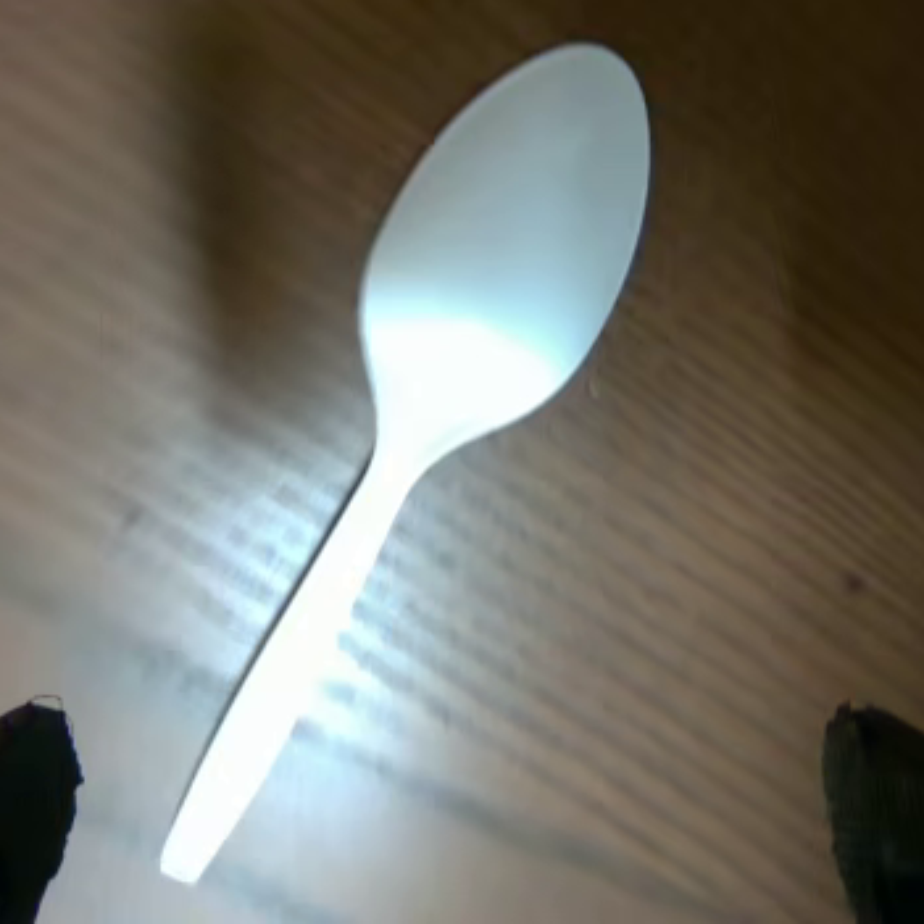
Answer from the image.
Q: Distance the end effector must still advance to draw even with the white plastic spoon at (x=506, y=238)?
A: Around 0.062 m to go.
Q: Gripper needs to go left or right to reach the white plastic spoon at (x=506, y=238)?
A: Right, judging by the image.
